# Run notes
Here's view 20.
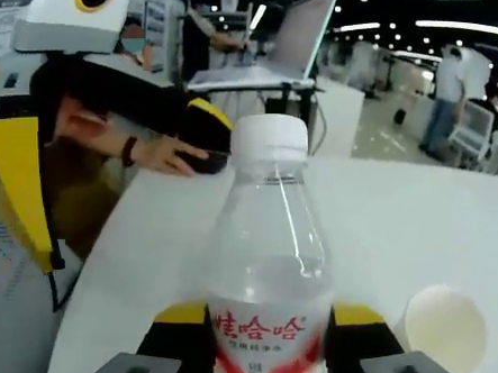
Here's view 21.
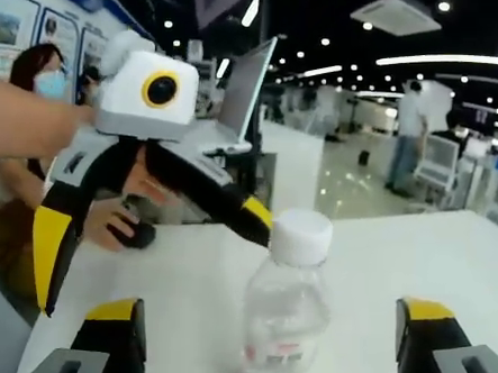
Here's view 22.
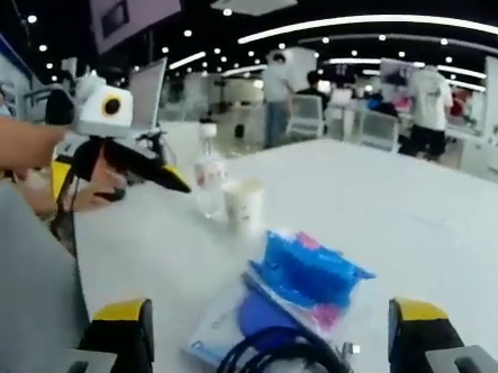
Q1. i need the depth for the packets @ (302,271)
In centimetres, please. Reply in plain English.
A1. It's 24.5 centimetres away.

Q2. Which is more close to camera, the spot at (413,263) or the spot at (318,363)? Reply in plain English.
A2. The spot at (318,363) is closest.

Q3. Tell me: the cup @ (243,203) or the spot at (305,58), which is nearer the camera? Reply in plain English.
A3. The cup @ (243,203), by the look of it.

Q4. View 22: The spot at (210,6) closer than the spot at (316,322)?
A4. no

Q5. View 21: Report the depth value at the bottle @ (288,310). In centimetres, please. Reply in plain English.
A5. It's roughly 12.1 centimetres from the lens.

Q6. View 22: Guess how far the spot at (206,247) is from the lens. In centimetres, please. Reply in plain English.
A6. It's roughly 37.2 centimetres from the lens.

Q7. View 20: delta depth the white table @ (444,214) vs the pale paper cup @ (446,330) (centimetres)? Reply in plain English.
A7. 22.5 centimetres.

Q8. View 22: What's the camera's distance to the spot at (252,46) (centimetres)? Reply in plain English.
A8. About 514.4 centimetres from the camera.

